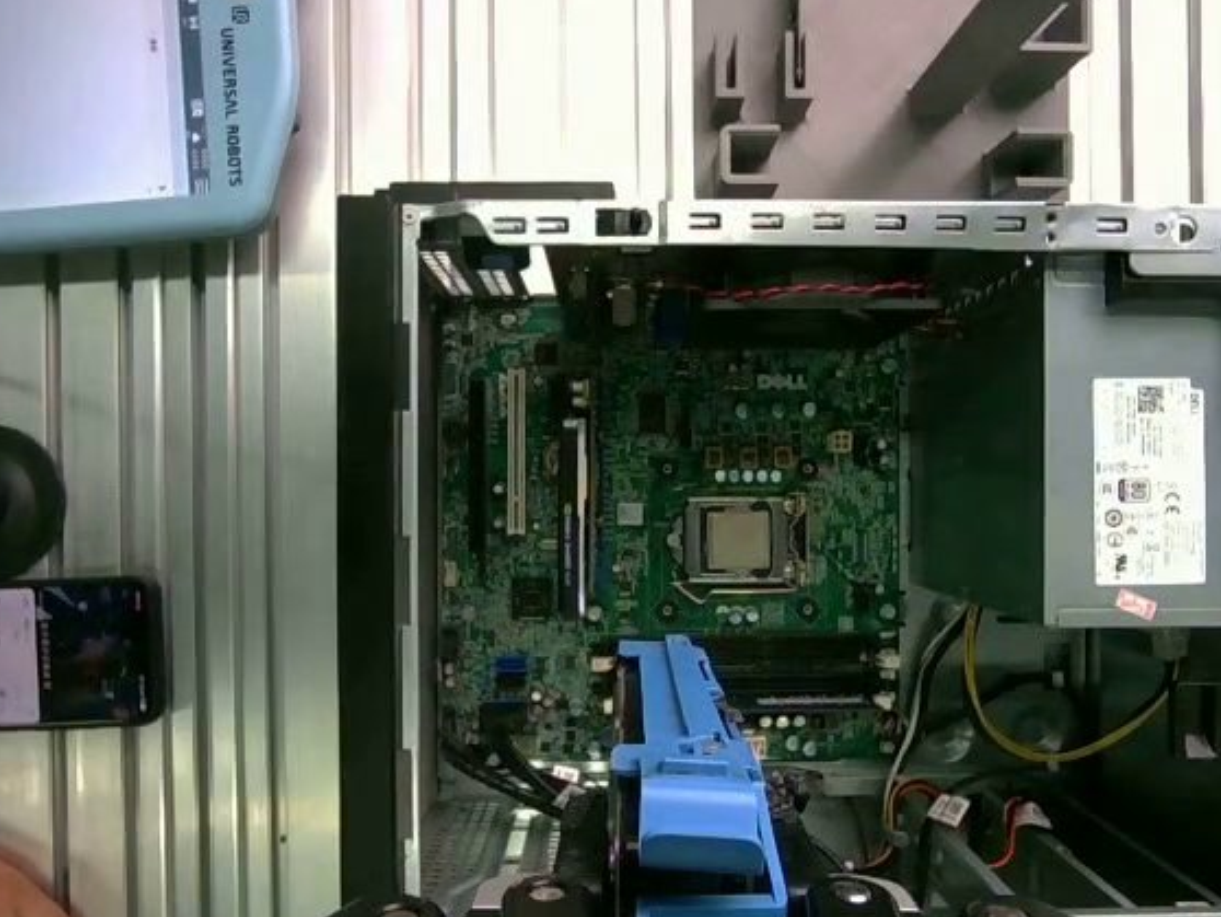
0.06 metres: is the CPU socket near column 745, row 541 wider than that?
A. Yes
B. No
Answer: B
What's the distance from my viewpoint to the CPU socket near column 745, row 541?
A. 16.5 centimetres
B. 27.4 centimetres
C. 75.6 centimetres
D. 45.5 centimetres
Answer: D
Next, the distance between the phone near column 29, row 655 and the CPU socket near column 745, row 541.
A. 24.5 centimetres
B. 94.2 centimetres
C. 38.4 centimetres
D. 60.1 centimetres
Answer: C
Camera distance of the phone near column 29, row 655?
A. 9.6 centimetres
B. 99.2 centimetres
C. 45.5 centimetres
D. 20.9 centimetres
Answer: C
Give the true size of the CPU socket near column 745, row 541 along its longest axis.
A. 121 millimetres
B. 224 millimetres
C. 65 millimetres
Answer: C
